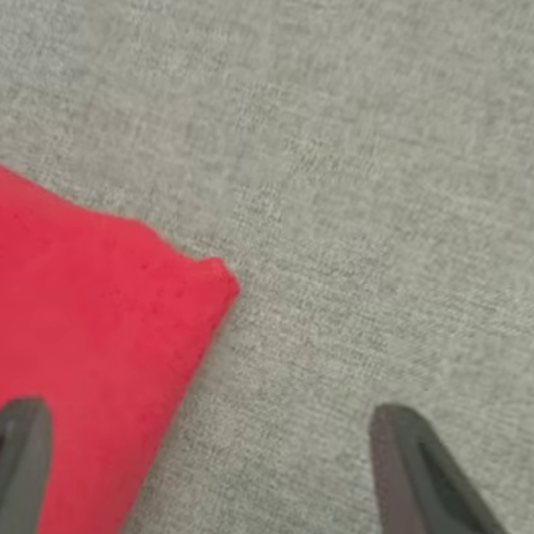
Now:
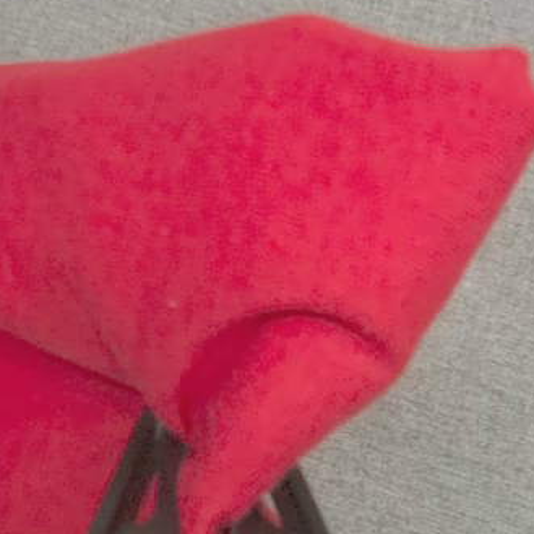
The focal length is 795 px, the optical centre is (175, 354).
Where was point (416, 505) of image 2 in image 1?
out of view
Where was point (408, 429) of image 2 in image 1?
out of view
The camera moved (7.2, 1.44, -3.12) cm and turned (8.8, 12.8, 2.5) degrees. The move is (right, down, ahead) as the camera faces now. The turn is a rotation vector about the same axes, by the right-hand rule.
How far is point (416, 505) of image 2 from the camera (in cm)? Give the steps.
In image 1: out of view, so can't triangulate
Depth ≈ 21.0 cm
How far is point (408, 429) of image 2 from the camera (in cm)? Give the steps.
In image 1: out of view, so can't triangulate
Depth ≈ 21.4 cm
